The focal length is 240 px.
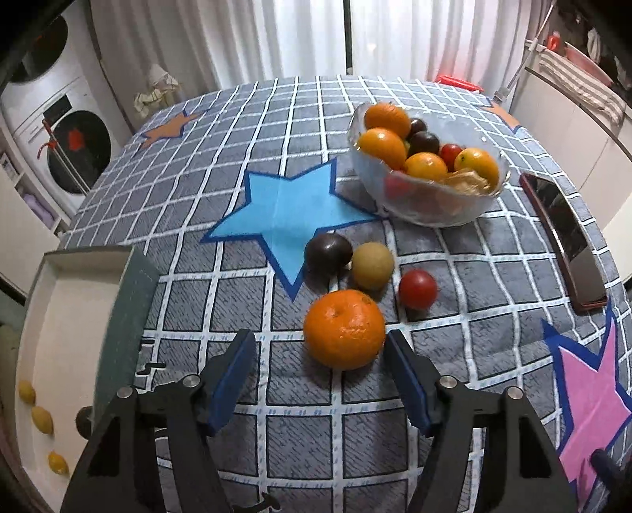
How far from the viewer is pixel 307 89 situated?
322 millimetres

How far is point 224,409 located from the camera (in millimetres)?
72

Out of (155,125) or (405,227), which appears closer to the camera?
(405,227)

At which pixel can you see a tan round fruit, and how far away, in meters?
(372, 265), 0.128 meters

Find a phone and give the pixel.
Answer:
(561, 233)

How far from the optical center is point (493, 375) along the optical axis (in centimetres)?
10.7

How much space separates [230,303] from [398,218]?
128 millimetres

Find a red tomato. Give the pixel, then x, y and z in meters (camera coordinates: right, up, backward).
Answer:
(418, 289), at (0.053, -0.010, -0.122)

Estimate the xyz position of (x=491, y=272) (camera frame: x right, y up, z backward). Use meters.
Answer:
(0.121, -0.001, -0.140)

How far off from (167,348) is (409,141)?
0.750ft

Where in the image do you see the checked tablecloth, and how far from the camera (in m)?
(221, 237), 0.169 m

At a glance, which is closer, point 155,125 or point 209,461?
point 209,461

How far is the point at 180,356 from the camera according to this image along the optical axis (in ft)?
0.415

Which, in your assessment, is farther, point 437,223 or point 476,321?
point 437,223

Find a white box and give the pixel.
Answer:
[75,316]

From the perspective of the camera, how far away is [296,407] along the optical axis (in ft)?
0.365

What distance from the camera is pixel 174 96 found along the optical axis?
1007 mm

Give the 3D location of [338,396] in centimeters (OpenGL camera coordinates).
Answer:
(1.0, -6.5, -11.3)

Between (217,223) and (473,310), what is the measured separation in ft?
0.629

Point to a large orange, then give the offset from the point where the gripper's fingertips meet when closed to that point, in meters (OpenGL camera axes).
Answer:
(344,330), offset (0.011, 0.009, 0.029)

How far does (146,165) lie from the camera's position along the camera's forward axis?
0.831 feet

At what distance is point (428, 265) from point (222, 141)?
26.4 centimetres

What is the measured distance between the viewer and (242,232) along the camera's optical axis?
170 mm
